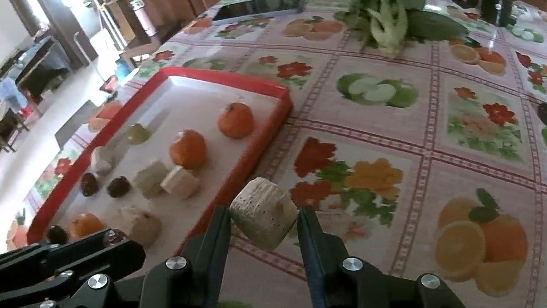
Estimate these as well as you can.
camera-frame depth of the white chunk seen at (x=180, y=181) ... 20.6cm.
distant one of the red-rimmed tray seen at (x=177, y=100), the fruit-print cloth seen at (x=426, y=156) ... The red-rimmed tray.
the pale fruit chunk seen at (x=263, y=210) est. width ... 2.8cm.
